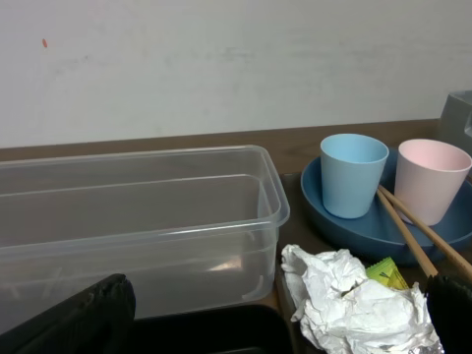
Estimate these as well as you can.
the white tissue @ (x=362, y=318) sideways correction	Right: 0.062 m.
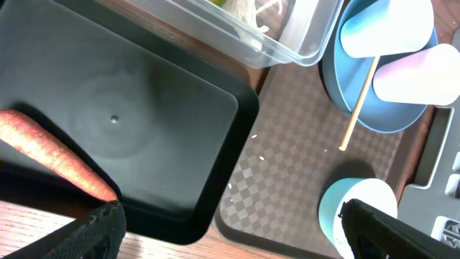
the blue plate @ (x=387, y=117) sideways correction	Right: 0.236 m.
